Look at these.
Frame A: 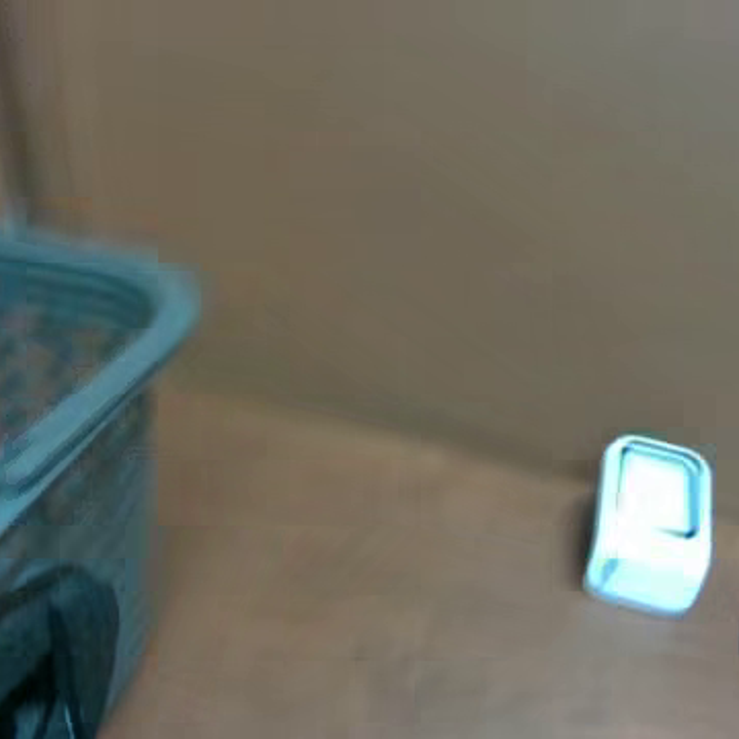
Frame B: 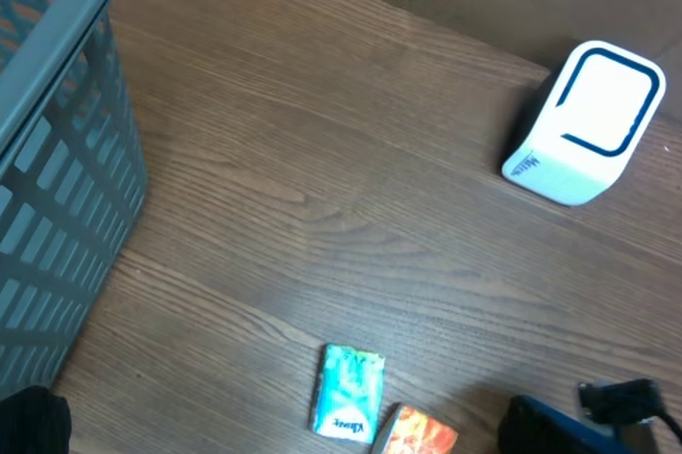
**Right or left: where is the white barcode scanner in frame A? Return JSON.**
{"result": "right"}

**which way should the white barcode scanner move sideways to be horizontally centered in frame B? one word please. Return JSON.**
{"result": "left"}

